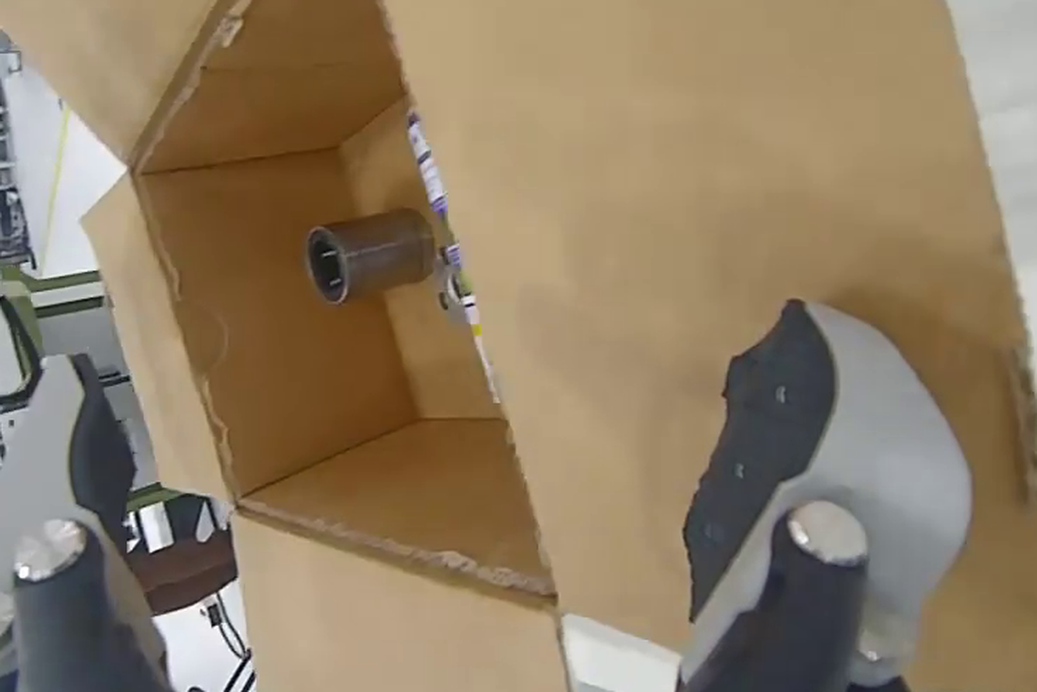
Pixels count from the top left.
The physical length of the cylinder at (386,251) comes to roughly 8.2 cm.
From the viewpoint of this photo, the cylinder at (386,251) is 41.8 cm away.
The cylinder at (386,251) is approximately 4.6 cm in width.
